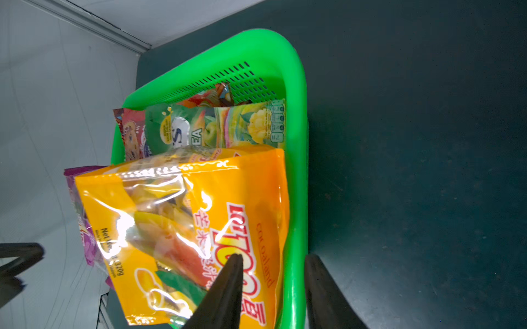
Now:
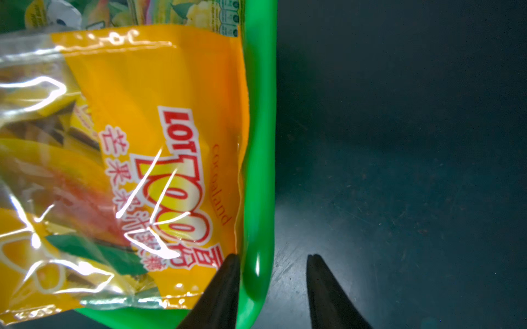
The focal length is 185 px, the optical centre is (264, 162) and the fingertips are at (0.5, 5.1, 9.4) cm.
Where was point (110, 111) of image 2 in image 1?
[201, 203]
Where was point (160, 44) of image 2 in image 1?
[230, 167]
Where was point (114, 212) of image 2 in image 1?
[198, 263]
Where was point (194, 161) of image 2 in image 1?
[245, 240]
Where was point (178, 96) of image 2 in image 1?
[238, 196]
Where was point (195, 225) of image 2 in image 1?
[248, 281]
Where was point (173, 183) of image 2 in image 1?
[233, 251]
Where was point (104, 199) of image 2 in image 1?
[193, 254]
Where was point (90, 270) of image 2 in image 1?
[177, 298]
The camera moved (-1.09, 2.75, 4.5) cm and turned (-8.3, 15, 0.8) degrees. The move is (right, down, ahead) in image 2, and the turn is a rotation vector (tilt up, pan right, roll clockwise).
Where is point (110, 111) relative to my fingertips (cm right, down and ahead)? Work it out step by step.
In image 1: (201, 203)
Lens distortion: small, but non-square pixels can throw off triangulation
Depth: about 8.4 cm
Right of the camera = (x - centre x) * depth / focal length = (110 - 264) * 8.4 / 185 = -7.0 cm
Down from the camera = (y - centre y) * depth / focal length = (111 - 162) * 8.4 / 185 = -2.3 cm
Offset = (right, down, depth) - fingertips = (-7.0, -2.3, 8.4) - (0.5, 5.1, 9.4) = (-7.5, -7.4, -1.0) cm
Between the fingers? no
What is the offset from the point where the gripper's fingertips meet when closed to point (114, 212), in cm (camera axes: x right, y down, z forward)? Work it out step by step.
In image 1: (198, 263)
Lens distortion: small
With the camera's turn undone = (198, 263) rotated by (8.3, -15, -0.8) degrees = (145, 243)
Disparity in x = 145 - 114 = 31 px
Pixels from centre = 145 - 264 = -119 px
Depth = (focal length * move right - pixels from centre * move ahead) / disparity = (185 * (-1.09) - (-119) * 4.5) / 31 = (-201.65 - (-535.5)) / 31 = 333.85 / 31 = 10.8 cm
Right of the camera = (x - centre x) * depth / focal length = (114 - 264) * 10.8 / 185 = -8.8 cm
Down from the camera = (y - centre y) * depth / focal length = (212 - 162) * 10.8 / 185 = 2.9 cm
Offset = (right, down, depth) - fingertips = (-8.8, 2.9, 10.8) - (0.5, 5.1, 9.4) = (-9.3, -2.2, 1.4) cm
Between the fingers? no
